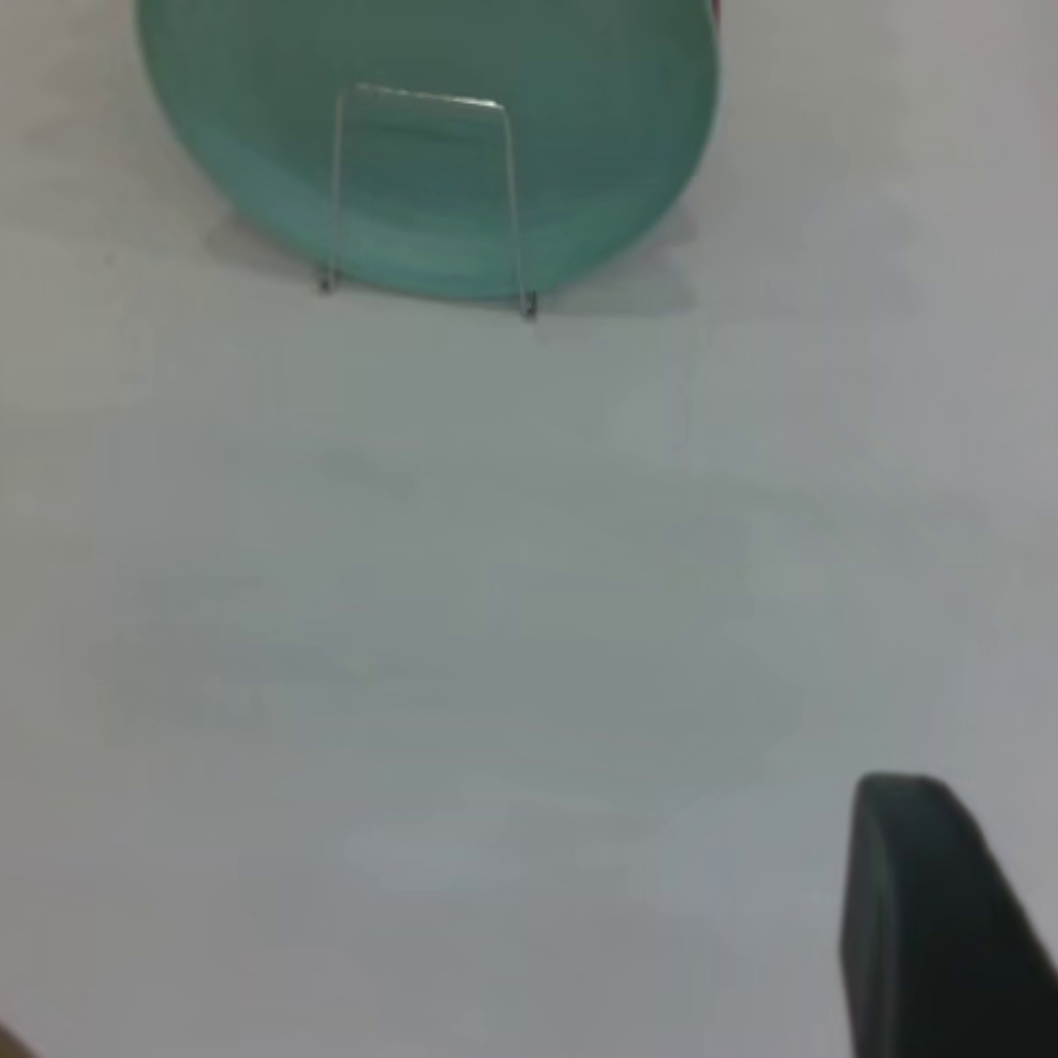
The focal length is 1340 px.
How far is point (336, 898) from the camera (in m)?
0.423
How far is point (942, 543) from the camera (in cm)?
50.4
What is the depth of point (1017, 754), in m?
0.461
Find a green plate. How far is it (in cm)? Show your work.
Position in the image: (254, 91)
Edges: (197, 159), (699, 159)
Size in pixels = 699 − 197 = 502 px
True size ≈ 19.9 cm
Distance = focal length × true size / size in pixels = 1340 × 19.9 / 502 = 53.1 cm
